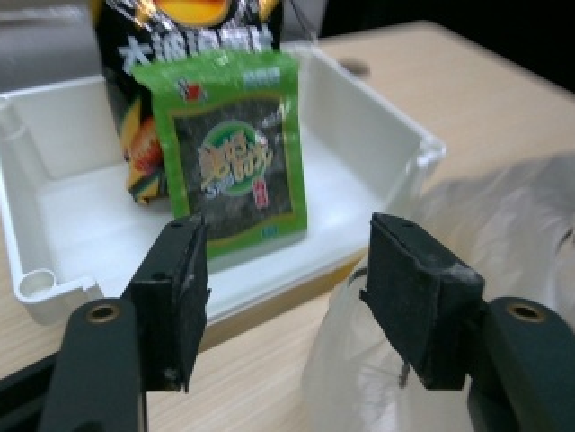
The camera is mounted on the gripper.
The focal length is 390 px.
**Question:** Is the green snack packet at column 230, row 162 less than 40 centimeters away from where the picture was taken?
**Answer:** yes

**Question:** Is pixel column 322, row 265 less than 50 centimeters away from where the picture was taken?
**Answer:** yes

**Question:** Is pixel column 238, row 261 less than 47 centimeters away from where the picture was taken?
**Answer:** yes

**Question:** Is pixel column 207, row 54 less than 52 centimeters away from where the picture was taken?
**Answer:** yes

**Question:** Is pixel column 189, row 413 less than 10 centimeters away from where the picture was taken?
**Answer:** no

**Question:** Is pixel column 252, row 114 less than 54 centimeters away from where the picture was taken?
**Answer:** yes

